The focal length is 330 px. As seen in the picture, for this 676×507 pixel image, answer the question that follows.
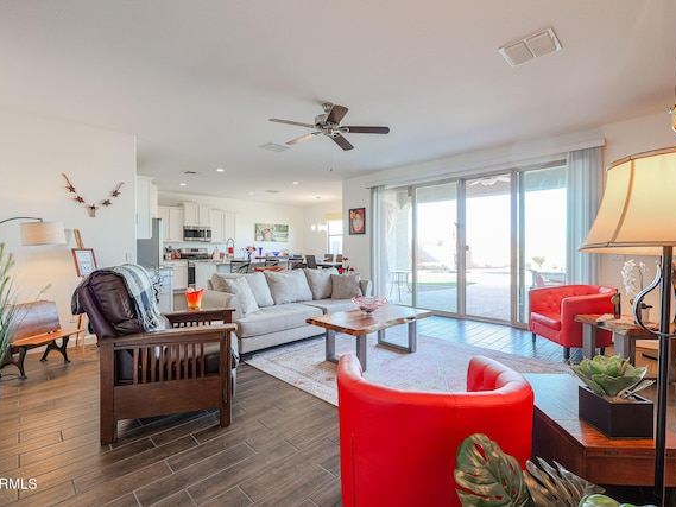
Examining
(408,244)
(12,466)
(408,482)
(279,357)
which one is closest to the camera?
(408,482)

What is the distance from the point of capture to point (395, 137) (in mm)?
4369

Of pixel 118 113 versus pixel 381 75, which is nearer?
pixel 381 75

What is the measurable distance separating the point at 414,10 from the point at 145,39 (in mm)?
1833

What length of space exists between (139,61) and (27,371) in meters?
2.98

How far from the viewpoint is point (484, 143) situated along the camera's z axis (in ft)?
15.2

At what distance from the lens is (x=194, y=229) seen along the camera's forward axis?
337 inches

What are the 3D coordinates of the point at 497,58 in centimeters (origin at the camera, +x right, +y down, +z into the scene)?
(124, -152, 256)

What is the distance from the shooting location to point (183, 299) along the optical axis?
7.10 m

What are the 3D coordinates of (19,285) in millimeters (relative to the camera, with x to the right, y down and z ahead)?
(-3427, 346, 3426)

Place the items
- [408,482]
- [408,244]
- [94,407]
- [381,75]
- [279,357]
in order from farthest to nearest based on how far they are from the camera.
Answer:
[408,244]
[279,357]
[381,75]
[94,407]
[408,482]

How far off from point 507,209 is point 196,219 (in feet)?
24.0

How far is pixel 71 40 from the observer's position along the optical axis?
2243 mm

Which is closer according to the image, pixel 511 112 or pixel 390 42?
pixel 390 42

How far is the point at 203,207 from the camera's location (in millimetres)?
8746

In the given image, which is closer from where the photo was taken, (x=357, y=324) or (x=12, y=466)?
(x=12, y=466)

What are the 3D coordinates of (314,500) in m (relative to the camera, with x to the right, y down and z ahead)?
(-0.11, 1.15, 1.50)

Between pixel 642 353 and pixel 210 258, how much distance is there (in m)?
8.80

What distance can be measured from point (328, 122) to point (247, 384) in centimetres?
257

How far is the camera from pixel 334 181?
7200 millimetres

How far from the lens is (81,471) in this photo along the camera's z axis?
1.66 metres

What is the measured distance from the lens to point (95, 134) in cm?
387

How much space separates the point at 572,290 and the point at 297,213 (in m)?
8.82
